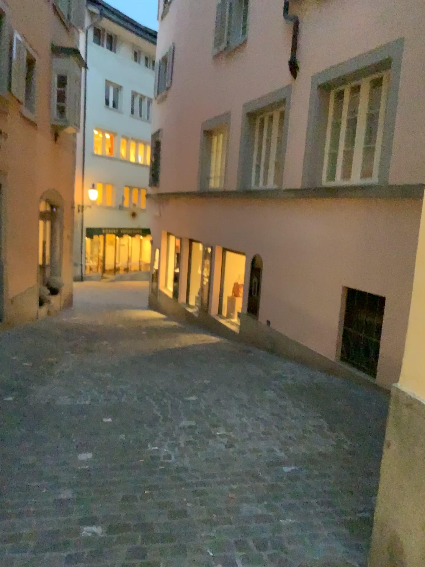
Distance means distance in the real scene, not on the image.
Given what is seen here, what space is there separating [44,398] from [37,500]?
1.97 metres

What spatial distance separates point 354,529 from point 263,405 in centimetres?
202

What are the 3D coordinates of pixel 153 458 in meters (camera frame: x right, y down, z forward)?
(-0.40, 1.22, 3.19)

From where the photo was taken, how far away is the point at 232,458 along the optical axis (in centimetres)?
321

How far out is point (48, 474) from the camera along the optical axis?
9.61ft

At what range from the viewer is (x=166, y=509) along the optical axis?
100 inches

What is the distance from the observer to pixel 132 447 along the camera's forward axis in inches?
133

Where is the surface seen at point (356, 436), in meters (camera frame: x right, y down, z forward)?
(1.13, 1.24, 3.68)

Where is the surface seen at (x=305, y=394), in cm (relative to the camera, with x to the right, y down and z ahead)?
(95, 118, 478)

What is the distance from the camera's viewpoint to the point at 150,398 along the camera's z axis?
456cm

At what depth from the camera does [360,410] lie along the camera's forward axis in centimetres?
434

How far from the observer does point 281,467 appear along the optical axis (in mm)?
3078

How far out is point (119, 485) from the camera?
281cm

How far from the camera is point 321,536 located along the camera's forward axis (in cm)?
233
